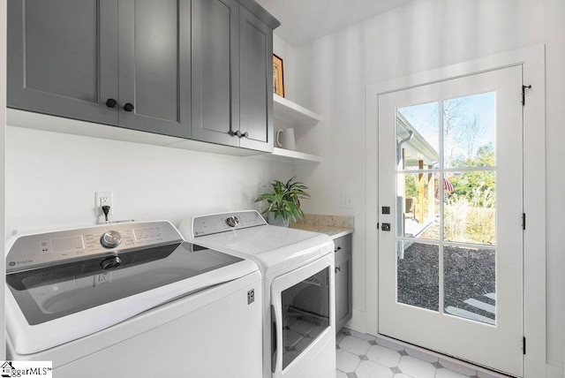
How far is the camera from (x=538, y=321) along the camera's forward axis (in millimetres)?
1529

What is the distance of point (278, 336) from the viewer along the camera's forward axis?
1.06 m

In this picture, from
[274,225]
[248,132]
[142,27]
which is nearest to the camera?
[142,27]

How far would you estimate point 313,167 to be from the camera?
247 cm

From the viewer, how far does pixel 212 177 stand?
1.81 meters

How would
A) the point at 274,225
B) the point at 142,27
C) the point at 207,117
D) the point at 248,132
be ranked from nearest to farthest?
the point at 142,27 → the point at 207,117 → the point at 248,132 → the point at 274,225

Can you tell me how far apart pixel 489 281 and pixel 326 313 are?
1.15m

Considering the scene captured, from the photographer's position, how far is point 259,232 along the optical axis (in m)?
1.59

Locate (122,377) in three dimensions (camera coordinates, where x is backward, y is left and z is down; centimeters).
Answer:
(-60, 38, 45)

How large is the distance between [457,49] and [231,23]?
1.58 metres

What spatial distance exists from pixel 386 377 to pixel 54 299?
1.85 m

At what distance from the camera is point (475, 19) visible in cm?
174

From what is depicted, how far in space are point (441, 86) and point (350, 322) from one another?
203 centimetres

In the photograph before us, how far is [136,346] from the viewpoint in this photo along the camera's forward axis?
2.06ft

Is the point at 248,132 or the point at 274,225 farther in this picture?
the point at 274,225

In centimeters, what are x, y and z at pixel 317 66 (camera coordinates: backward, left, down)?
(-245, -34, -118)

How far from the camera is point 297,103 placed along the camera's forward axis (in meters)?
2.58

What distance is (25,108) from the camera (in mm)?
801

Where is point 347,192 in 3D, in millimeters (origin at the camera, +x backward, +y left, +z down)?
(-2256, -578, 35)

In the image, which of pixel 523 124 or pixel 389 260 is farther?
pixel 389 260

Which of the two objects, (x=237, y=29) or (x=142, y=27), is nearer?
(x=142, y=27)

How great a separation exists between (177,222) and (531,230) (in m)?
2.18

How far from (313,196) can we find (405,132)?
0.96m
